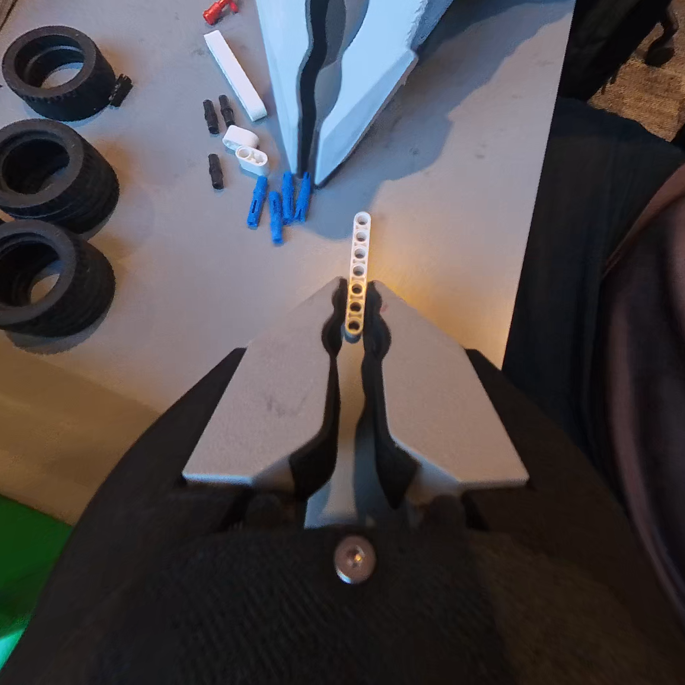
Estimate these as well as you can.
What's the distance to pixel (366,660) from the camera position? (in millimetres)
44 mm

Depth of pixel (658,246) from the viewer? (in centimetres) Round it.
21 cm

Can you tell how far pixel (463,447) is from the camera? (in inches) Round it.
3 in

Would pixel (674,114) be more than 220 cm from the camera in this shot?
no

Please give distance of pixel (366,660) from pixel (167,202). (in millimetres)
177 mm

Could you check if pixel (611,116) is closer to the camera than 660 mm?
yes

